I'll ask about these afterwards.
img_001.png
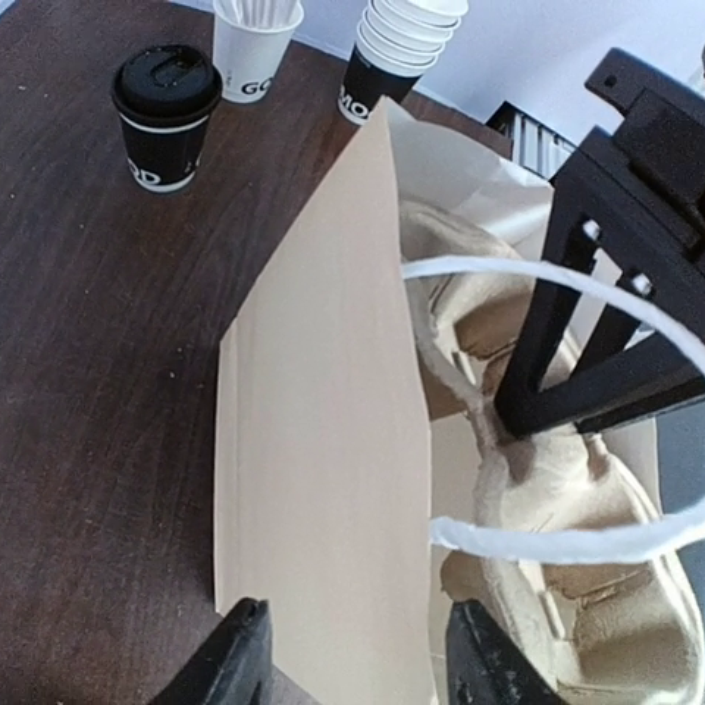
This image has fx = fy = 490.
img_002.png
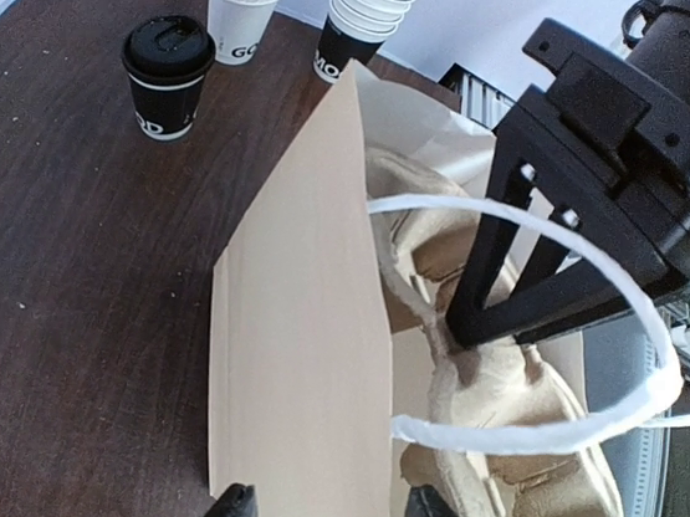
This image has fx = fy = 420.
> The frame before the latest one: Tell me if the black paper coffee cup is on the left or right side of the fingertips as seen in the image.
Left
